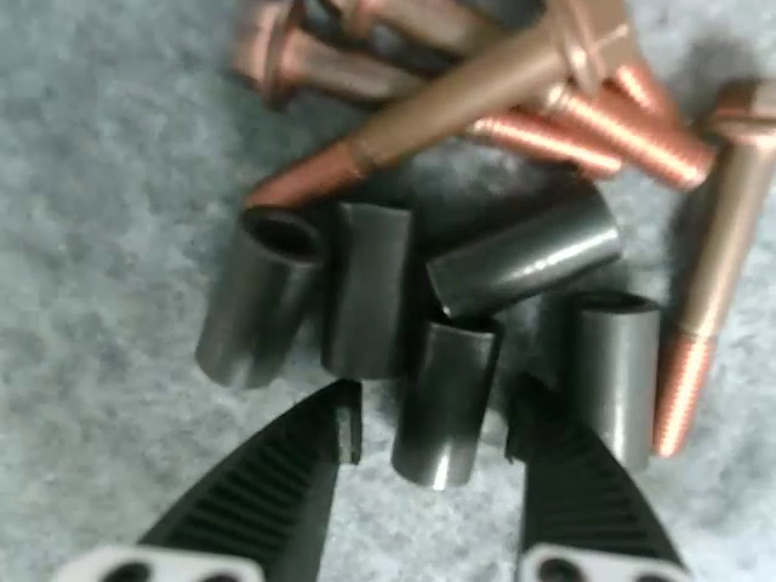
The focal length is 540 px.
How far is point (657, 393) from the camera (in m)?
0.113
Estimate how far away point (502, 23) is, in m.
0.095
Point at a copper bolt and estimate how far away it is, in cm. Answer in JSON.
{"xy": [745, 115], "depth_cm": 9.3}
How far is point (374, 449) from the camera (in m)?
0.125
